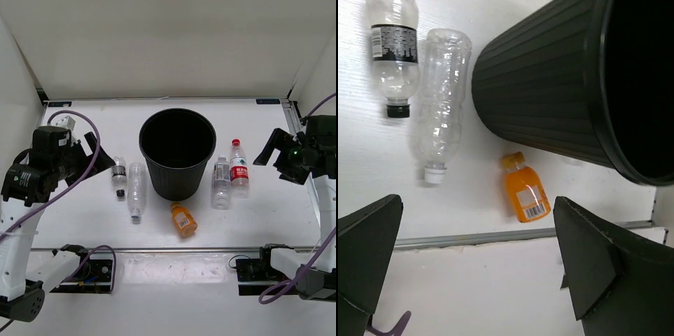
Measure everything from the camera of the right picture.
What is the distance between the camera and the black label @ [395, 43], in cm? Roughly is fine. 32 cm
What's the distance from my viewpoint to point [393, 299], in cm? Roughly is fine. 42 cm
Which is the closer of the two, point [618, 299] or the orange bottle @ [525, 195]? Point [618, 299]
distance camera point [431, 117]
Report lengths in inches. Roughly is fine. 15 in
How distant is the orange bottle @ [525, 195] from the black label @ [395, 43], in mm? 292 mm
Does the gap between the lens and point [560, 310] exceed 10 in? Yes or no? Yes
